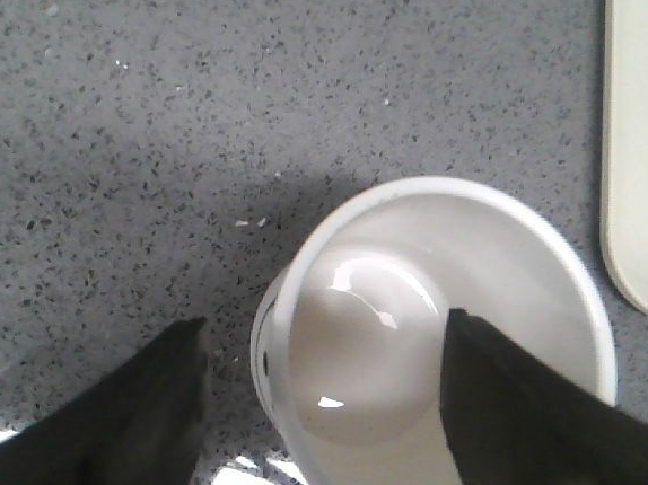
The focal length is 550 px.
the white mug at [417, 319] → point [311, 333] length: 4.4 centimetres
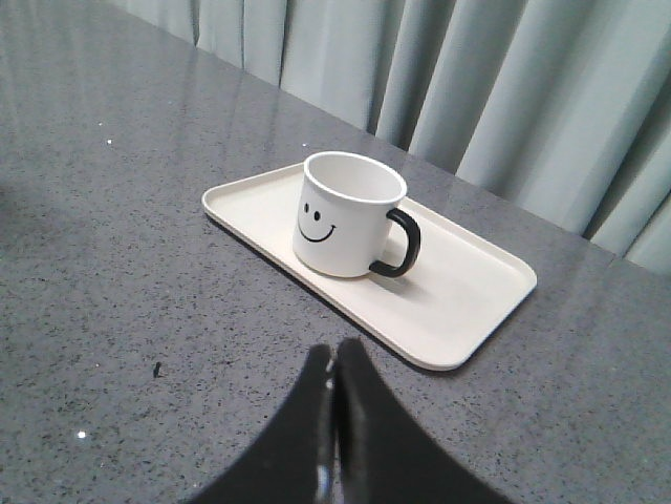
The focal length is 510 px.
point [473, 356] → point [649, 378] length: 16.2 centimetres
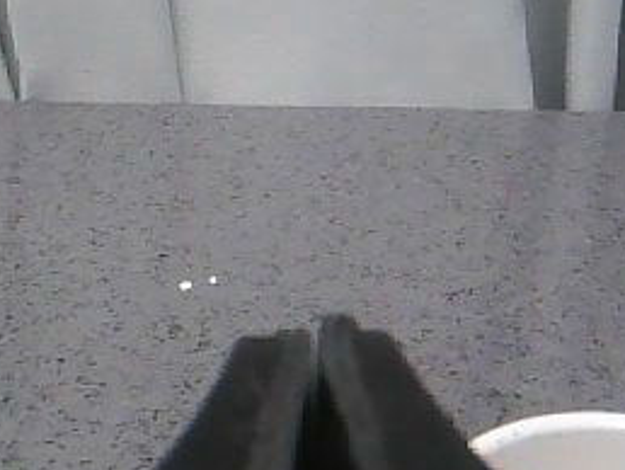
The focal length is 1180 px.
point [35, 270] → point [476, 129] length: 24.0 centimetres
